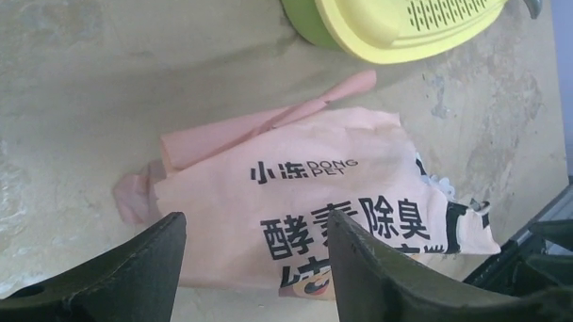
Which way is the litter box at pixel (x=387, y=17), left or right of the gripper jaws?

Right.

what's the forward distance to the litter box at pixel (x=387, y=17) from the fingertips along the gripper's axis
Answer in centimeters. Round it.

18 centimeters.

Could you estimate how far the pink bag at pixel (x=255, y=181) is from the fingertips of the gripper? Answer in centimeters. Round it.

4 centimeters.

